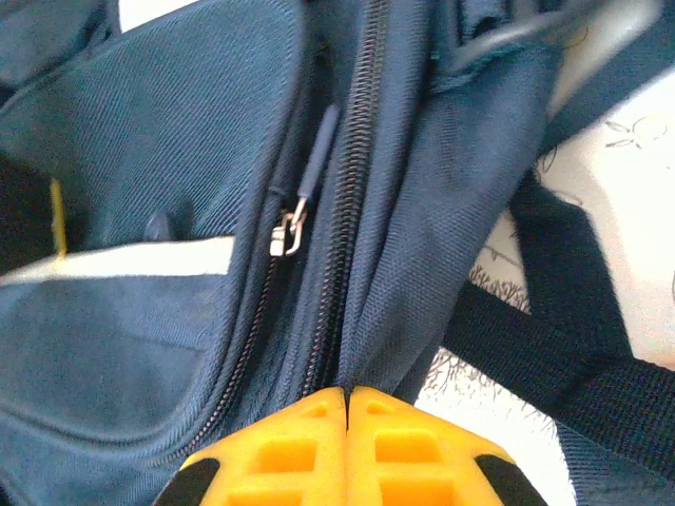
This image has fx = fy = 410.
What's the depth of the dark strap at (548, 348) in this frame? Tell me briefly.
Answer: Looks like 11.7 centimeters.
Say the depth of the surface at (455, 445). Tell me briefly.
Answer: 6.6 centimeters, roughly.
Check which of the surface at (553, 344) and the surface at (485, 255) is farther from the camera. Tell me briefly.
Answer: I'd go with the surface at (485, 255).
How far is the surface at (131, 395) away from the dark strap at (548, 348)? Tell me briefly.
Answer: Roughly 13.5 centimeters.
